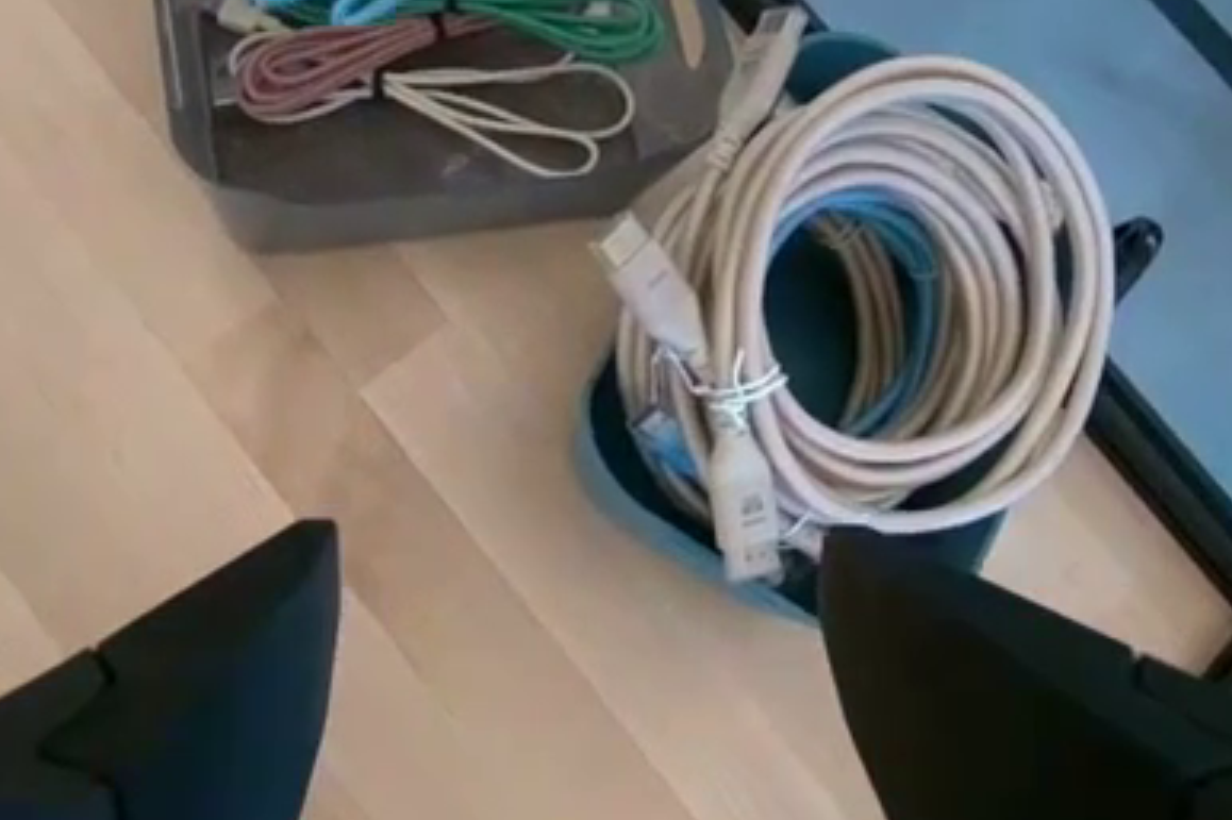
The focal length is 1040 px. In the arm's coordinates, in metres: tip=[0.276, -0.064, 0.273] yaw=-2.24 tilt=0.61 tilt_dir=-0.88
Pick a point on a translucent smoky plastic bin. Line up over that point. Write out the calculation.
Translucent smoky plastic bin: at (359, 177)
Spot straight below the gripper: (414, 616)
Error right in the picture ≈ -0.026 m
Error up in the picture ≈ 0.175 m
Picture right, in the arm's axes = (cos(yaw), sin(yaw)) = (cos(-2.24), sin(-2.24)) = (-0.620, -0.784)
Picture up, in the arm's axes = (-sin(yaw), cos(yaw)) = (0.784, -0.620)
Move = error right · picture right + error up · picture up = -0.026 · (-0.620, -0.784) + 0.175 · (0.784, -0.620) = (0.153, -0.088) m
New position = tip + move = (0.276, -0.064) + (0.153, -0.088) = (0.429, -0.152) m
Distance to move = √(0.153² + (-0.088)²) = 0.177 m
Lined up to begin with (within 0.02 m)? 0.177 ≥ 0.02, so no
